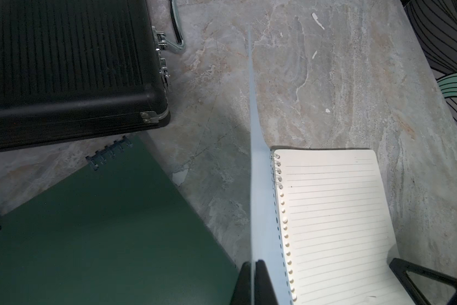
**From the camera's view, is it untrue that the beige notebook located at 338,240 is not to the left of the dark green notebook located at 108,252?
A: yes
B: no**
B

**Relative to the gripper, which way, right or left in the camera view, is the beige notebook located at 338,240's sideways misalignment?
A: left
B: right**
B

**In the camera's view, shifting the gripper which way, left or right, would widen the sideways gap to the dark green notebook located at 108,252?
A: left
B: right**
B

